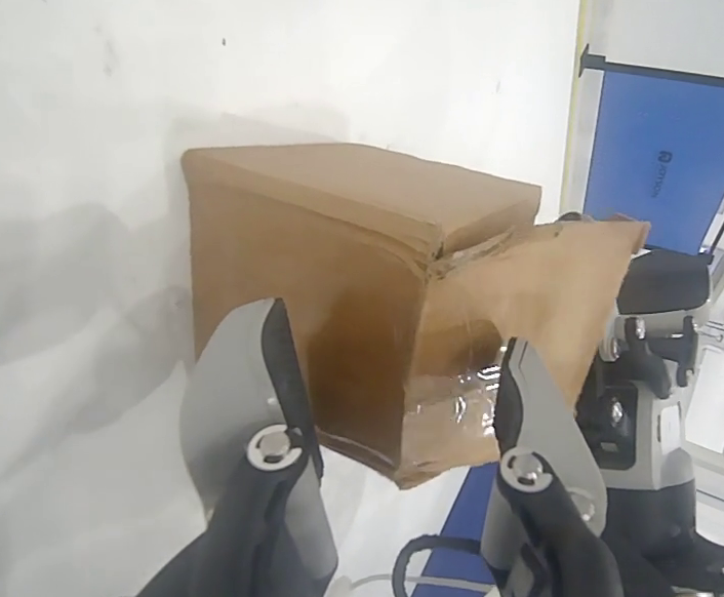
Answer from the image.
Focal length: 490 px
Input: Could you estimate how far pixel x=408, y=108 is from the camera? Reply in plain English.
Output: Pixel x=408, y=108 has a depth from the camera of 24.0 cm.
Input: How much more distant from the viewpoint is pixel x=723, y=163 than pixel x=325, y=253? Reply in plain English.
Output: How much farther pixel x=723, y=163 is than pixel x=325, y=253 from the camera: 287.9 cm.
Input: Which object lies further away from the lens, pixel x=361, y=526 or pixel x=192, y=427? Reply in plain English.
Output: Of the pair pixel x=361, y=526 and pixel x=192, y=427, the one farther out is pixel x=361, y=526.
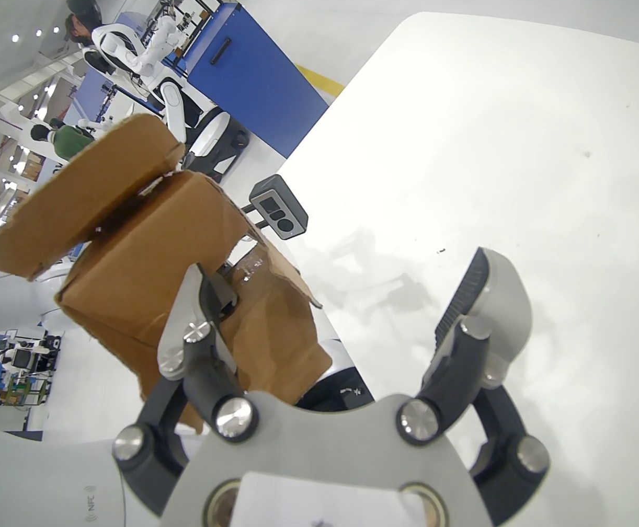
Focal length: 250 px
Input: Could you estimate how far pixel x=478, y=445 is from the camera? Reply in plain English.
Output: Pixel x=478, y=445 has a depth from the camera of 27.4 cm.
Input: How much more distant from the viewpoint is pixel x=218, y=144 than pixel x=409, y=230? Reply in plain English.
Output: How much farther pixel x=218, y=144 is than pixel x=409, y=230 from the camera: 187.9 cm.
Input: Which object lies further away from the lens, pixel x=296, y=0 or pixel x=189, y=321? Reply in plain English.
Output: Of the pair pixel x=296, y=0 and pixel x=189, y=321, the one farther out is pixel x=296, y=0.
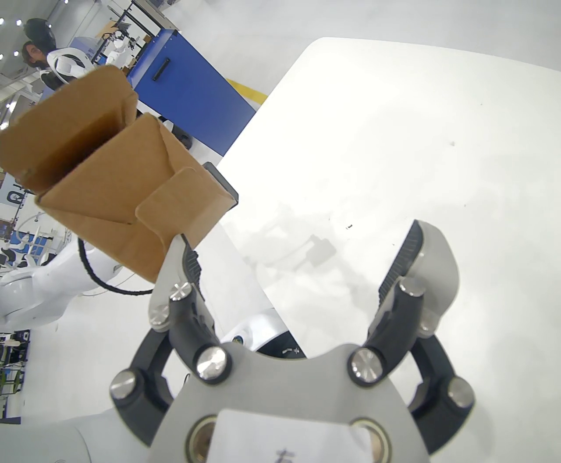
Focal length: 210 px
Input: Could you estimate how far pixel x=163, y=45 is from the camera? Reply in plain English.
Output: Pixel x=163, y=45 has a depth from the camera of 102.5 cm.
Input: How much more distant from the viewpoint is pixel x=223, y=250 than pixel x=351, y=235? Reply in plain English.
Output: How much farther pixel x=223, y=250 is than pixel x=351, y=235 from the camera: 120.3 cm.
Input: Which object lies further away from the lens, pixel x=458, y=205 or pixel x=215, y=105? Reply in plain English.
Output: Of the pair pixel x=458, y=205 and pixel x=215, y=105, the one farther out is pixel x=215, y=105.
